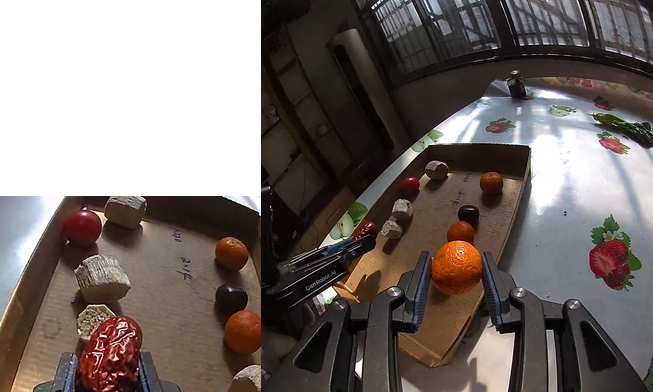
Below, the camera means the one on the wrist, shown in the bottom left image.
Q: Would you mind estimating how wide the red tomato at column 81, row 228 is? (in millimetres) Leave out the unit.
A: 31
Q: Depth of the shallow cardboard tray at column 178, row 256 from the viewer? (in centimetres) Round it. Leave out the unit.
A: 24
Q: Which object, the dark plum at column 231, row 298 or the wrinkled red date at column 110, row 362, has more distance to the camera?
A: dark plum
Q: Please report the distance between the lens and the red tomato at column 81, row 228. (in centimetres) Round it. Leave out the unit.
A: 21
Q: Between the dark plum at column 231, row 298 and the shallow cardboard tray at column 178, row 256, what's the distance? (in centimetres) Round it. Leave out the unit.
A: 7
